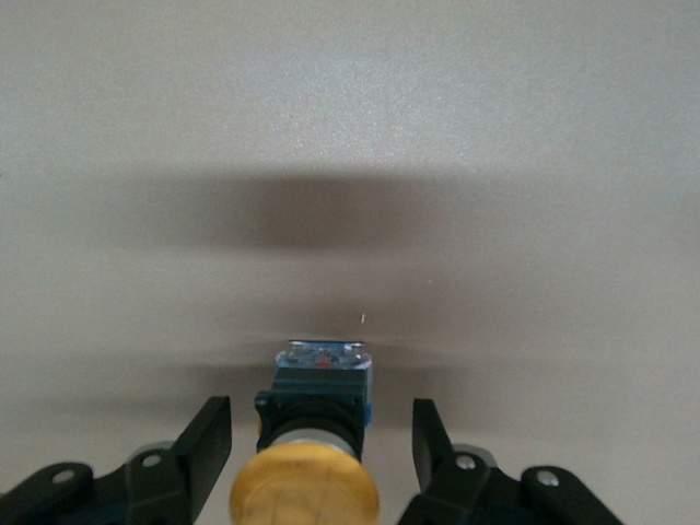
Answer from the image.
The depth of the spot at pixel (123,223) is 165 mm.
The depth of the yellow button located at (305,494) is 101 mm.
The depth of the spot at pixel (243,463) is 187 mm.
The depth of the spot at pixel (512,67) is 154 mm.
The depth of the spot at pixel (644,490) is 191 mm.
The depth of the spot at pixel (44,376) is 179 mm.
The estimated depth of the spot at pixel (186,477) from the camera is 116 mm.
